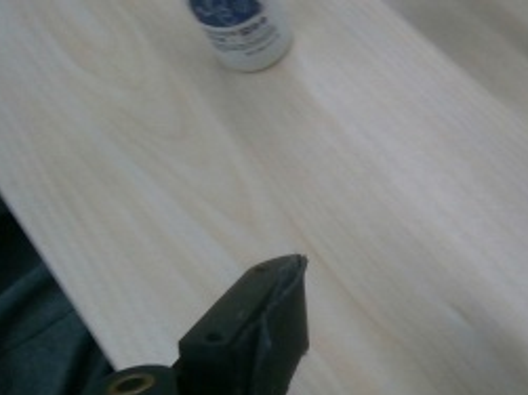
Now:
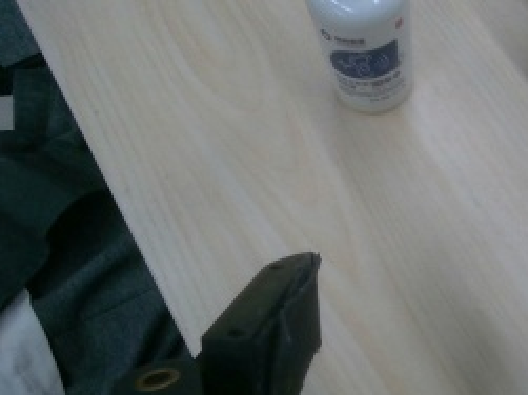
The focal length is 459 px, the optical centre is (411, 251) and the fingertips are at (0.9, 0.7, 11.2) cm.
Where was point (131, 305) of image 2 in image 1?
[58, 327]
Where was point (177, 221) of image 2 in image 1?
[68, 204]
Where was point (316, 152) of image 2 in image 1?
[203, 116]
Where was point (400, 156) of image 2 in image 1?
[287, 106]
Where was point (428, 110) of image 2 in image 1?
[309, 60]
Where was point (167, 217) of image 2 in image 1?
[57, 202]
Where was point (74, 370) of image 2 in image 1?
out of view
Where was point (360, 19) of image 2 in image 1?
out of view
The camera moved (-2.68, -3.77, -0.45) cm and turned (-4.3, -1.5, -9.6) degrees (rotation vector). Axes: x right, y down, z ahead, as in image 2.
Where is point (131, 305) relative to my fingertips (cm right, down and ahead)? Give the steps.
In image 1: (58, 327)
Lens distortion: small
Corrected for the turn = (58, 327) rotated by (4.3, 1.5, 9.6) degrees = (74, 234)
Parallax in y = 234 - 305 = -71 px
Pixels from centre = 234 - 251 = -17 px
Depth = (focal length · move down - pixels from centre · move ahead) / parallax = (459 · (-3.77) - (-17) · (-0.45)) / (-71) = (-1730.43 - 7.65) / (-71) = -1738.08 / (-71) = 24.5 cm
Right of the camera ≈ -15.1 cm
Down from the camera ≈ 2.9 cm
From the fingertips = (right, down, depth) - fingertips = (-15.1, 2.9, 24.5) - (0.9, 0.7, 11.2) = (-16.0, 2.2, 13.3) cm
Would closing now pinch that exact spot? no
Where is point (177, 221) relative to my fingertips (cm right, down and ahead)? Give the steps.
In image 1: (68, 204)
Lens distortion: small
Corrected for the turn = (68, 204) rotated by (4.3, 1.5, 9.6) degrees = (97, 115)
Parallax in y = 115 - 221 = -106 px
Pixels from centre = 115 - 251 = -136 px
Depth = (focal length · move down - pixels from centre · move ahead) / parallax = (459 · (-3.77) - (-136) · (-0.45)) / (-106) = (-1730.43 - 61.2) / (-106) = -1791.63 / (-106) = 16.9 cm
Right of the camera = (x - centre x) · depth / focal length = (177 - 411) · 16.9 / 459 = -8.6 cm
Down from the camera = (y - centre y) · depth / focal length = (221 - 251) · 16.9 / 459 = -1.1 cm
From the fingertips = (right, down, depth) - fingertips = (-8.6, -1.1, 16.9) - (0.9, 0.7, 11.2) = (-9.5, -1.8, 5.7) cm
Would closing now pinch that exact spot? no
